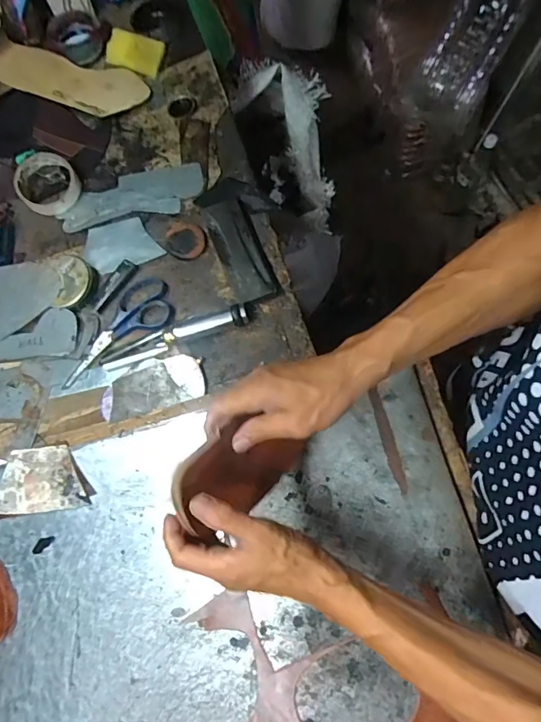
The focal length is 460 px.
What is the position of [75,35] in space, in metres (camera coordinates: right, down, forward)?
(-0.315, -0.525, 0.757)

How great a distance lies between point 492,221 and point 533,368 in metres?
1.428

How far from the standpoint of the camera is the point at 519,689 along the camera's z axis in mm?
297

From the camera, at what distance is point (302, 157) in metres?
0.884

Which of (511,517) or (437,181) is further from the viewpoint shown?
(437,181)

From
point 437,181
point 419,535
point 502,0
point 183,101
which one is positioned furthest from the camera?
point 437,181

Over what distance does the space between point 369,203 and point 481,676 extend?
4.944 feet

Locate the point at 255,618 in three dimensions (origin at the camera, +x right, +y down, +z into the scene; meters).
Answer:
(-0.015, 0.259, 0.459)

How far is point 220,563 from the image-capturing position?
36.0 cm

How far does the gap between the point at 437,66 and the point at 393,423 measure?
1.334 m

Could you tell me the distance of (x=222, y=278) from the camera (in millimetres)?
598

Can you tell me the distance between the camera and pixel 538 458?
0.338 m

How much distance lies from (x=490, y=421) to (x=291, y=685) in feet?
1.021

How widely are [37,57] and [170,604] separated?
798mm

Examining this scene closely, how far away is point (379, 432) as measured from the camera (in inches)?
19.02

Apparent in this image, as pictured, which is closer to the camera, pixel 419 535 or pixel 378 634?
pixel 378 634

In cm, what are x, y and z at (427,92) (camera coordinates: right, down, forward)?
(46.1, -78.9, 139.0)

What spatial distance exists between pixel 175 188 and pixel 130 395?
0.314 metres

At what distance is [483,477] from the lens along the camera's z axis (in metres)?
0.401

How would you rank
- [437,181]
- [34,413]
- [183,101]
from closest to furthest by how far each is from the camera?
[34,413], [183,101], [437,181]

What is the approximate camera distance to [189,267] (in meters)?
0.610

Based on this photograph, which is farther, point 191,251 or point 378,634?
point 191,251

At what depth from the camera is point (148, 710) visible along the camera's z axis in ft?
1.455
